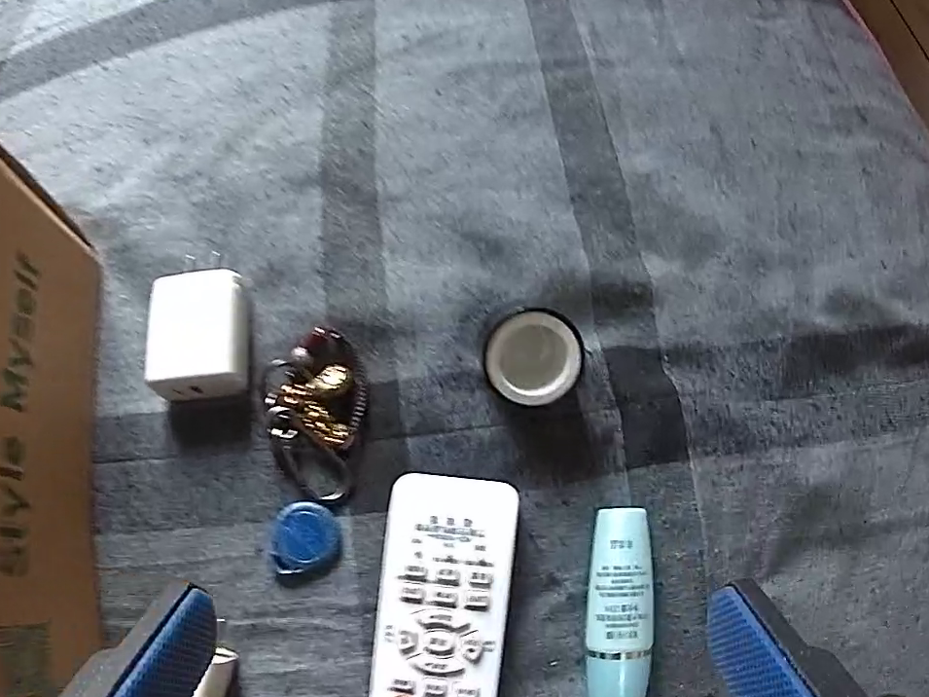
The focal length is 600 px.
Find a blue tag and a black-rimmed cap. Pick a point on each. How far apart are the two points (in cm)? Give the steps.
Blue tag: at (303, 538), depth ≈ 23.1 cm
Black-rimmed cap: at (532, 353), depth ≈ 21.6 cm
Gap in the image plane ≈ 11.4 cm
Depth gap = 23.1 - 21.6 = 1.5 cm
Total distance = sqrt(gap in the image plane^2 + depth gap^2) = sqrt(11.4^2 + 1.5^2) = 11.5 cm
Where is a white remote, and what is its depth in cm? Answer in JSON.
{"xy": [442, 643], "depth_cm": 21.0}
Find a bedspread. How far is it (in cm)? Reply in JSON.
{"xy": [479, 30], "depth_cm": 28.9}
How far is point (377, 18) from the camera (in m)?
0.29
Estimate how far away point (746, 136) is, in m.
0.27
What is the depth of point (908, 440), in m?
0.23
